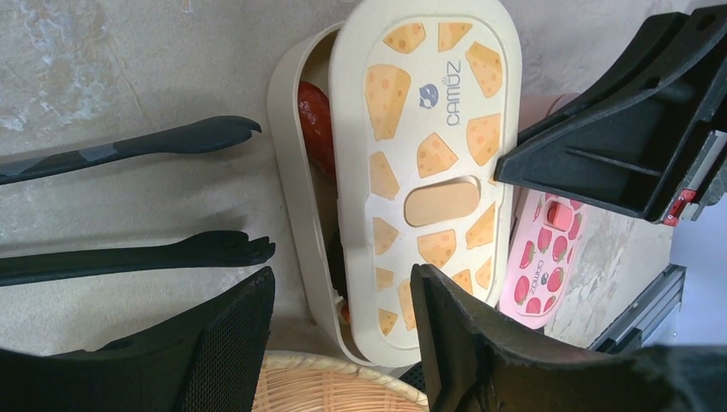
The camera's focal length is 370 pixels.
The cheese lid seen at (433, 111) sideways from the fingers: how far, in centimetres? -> 3.7 cm to the right.
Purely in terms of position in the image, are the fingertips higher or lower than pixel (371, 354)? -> Higher.
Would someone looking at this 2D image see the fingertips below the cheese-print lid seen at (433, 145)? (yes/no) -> Yes.
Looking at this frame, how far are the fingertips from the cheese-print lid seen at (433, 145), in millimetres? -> 69 mm.
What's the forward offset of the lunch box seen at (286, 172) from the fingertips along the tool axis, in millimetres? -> 61 mm.
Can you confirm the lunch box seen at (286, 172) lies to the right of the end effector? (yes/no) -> No.
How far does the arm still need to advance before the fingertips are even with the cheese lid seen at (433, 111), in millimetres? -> 62 mm.
